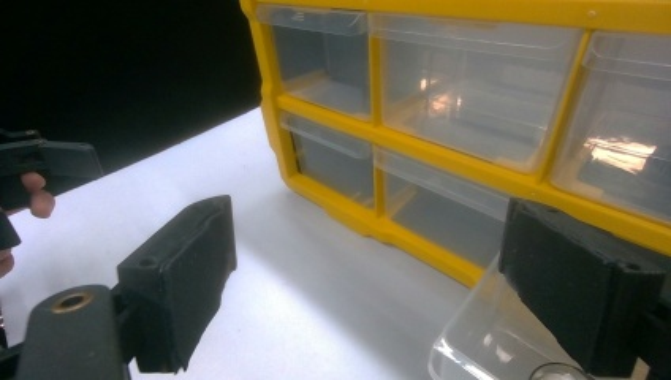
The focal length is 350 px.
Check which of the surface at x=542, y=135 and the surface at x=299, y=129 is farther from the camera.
The surface at x=299, y=129, it's more distant.
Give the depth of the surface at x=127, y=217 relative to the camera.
That's 0.400 m.
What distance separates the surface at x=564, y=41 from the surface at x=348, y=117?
Looks like 0.163 m.
